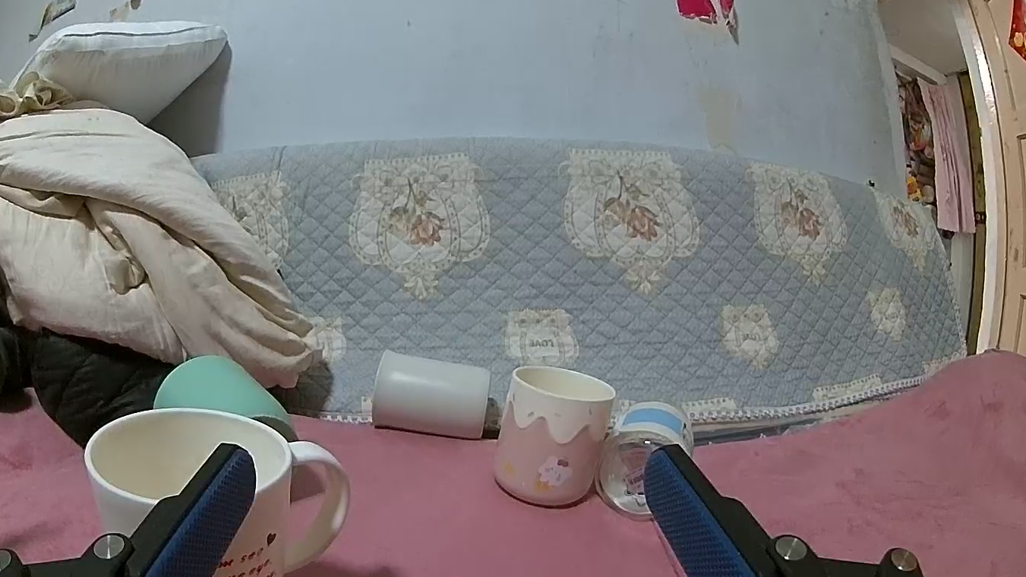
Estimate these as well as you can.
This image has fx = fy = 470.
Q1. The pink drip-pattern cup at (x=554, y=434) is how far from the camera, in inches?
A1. The depth is 12.4 inches.

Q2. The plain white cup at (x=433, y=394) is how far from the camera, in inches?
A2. The depth is 17.3 inches.

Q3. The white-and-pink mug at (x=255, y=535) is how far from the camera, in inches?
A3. The depth is 5.1 inches.

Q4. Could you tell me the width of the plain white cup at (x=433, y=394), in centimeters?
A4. Maybe 7.3 centimeters.

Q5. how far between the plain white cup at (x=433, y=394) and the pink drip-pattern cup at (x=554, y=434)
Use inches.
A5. Around 6.1 inches.

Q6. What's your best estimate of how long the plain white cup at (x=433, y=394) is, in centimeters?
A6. It measures roughly 11.4 centimeters.

